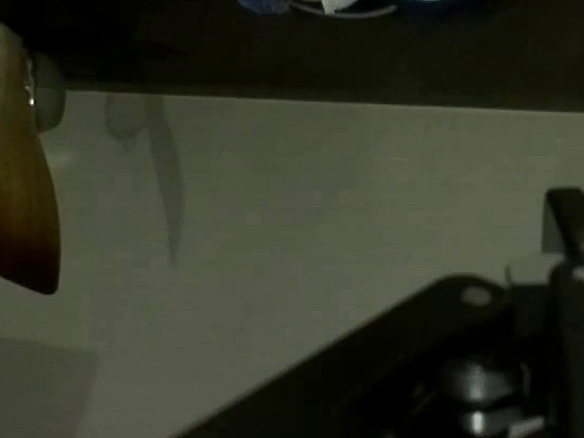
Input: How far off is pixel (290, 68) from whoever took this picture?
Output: 24.5 inches
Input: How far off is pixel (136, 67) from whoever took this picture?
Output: 27.2 inches
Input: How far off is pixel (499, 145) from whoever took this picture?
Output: 21.9 inches
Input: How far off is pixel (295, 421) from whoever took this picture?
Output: 3.8 inches
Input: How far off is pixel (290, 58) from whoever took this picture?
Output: 24.6 inches
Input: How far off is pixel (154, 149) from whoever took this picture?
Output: 26.8 inches
